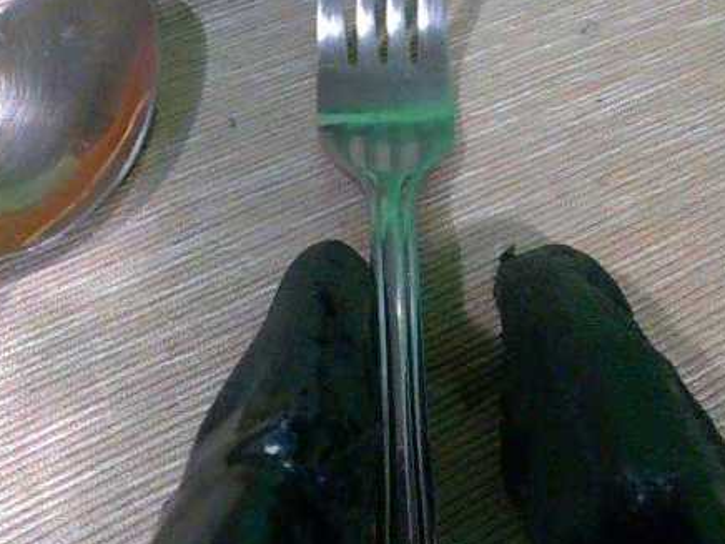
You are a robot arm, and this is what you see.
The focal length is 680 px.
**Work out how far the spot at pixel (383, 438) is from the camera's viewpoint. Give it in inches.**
3.4

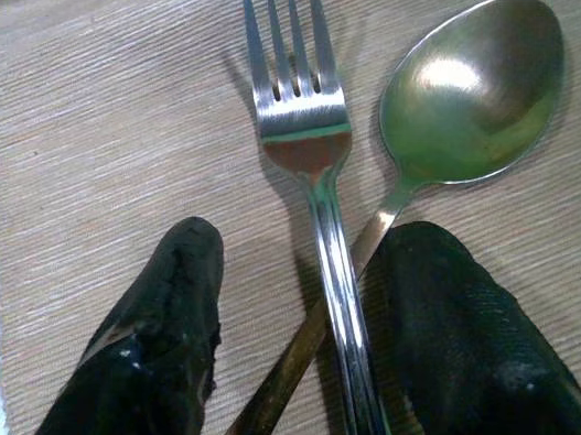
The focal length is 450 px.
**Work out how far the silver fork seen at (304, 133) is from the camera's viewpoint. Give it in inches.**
4.5

